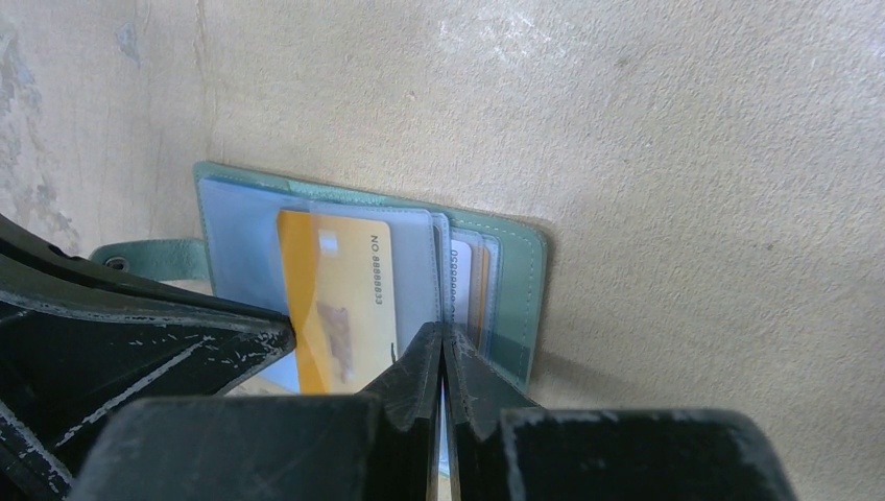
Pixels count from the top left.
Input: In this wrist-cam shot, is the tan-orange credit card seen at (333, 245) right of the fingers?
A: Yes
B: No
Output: B
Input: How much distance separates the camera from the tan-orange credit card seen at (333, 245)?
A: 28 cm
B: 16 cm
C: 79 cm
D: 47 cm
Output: B
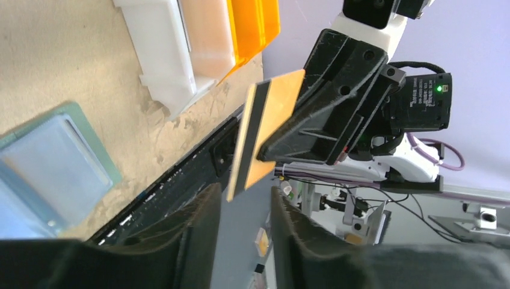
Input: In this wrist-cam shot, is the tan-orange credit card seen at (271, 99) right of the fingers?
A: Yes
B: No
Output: A
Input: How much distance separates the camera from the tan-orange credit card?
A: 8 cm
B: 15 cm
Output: B
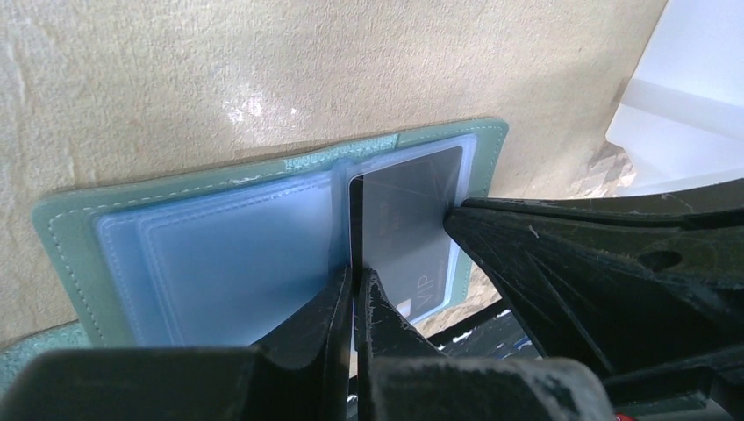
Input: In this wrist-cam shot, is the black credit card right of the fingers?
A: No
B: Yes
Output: B
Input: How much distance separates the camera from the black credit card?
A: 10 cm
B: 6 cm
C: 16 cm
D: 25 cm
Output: C
